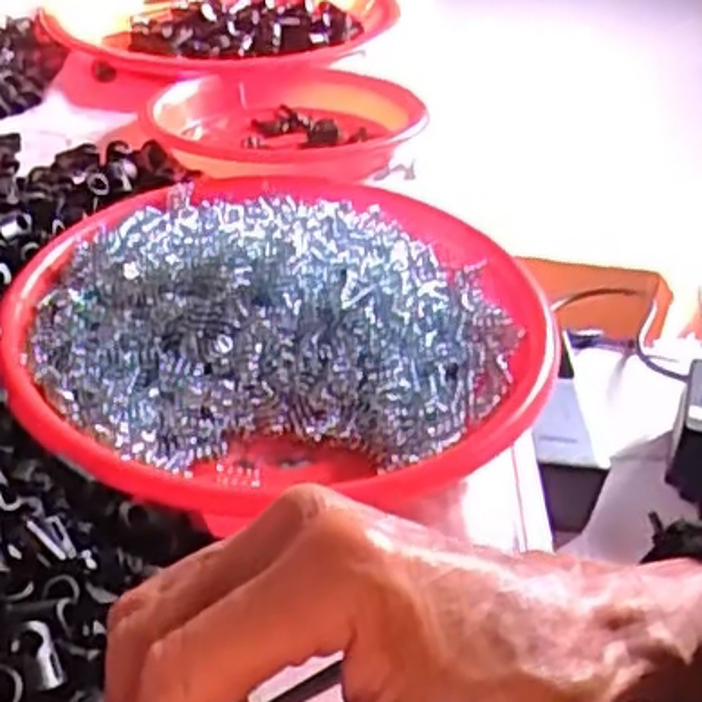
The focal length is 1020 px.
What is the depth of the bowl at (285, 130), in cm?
61.0
